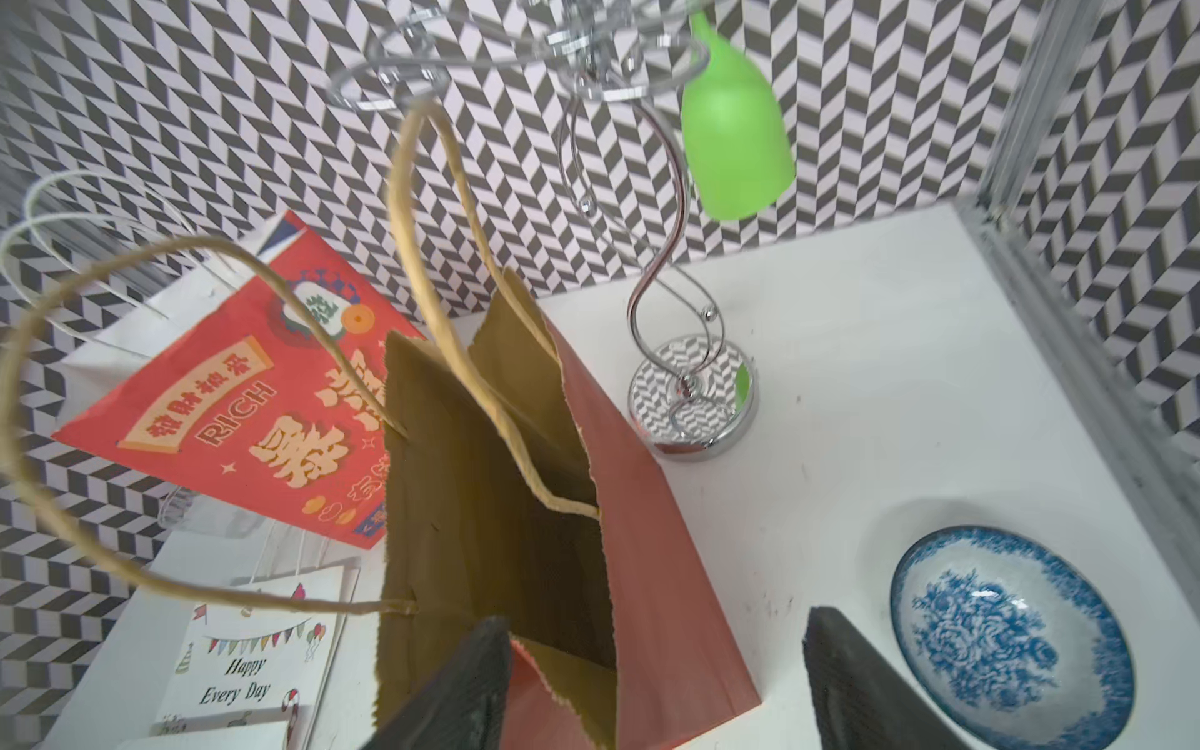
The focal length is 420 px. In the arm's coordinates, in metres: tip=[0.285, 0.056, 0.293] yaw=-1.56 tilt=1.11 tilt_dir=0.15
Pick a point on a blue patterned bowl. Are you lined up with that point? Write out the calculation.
Blue patterned bowl: pixel (1013, 624)
Where the gripper would land if it went straight down: (731, 689)
Offset right in the picture ~ 0.187 m
Offset up in the picture ~ 0.035 m
Picture right, in the arm's axes = (cos(yaw), sin(yaw)) = (cos(-1.56), sin(-1.56)) = (0.011, -1.000)
Picture up, in the arm's axes = (-sin(yaw), cos(yaw)) = (1.000, 0.011)
Move = offset right * picture right + offset up * picture up = 0.187 * (0.011, -1.000) + 0.035 * (1.000, 0.011) = (0.037, -0.187) m
New position = tip + move = (0.285, 0.056) + (0.037, -0.187) = (0.322, -0.131) m
Length of the move = sqrt(0.037**2 + (-0.187)**2) = 0.191 m
Lined up (within 0.02 m)? 0.191 >= 0.02, so no
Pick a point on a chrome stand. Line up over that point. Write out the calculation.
Chrome stand: pixel (691, 395)
Where the gripper would land if it went straight down: (731, 689)
Offset right in the picture ~ -0.011 m
Offset up in the picture ~ 0.243 m
Picture right, in the arm's axes = (cos(yaw), sin(yaw)) = (cos(-1.56), sin(-1.56)) = (0.011, -1.000)
Picture up, in the arm's axes = (-sin(yaw), cos(yaw)) = (1.000, 0.011)
Move = offset right * picture right + offset up * picture up = -0.011 * (0.011, -1.000) + 0.243 * (1.000, 0.011) = (0.243, 0.014) m
New position = tip + move = (0.285, 0.056) + (0.243, 0.014) = (0.528, 0.070) m
Length of the move = sqrt(0.243**2 + 0.014**2) = 0.243 m
Lined up before the move (within 0.02 m)? 0.243 >= 0.02, so no
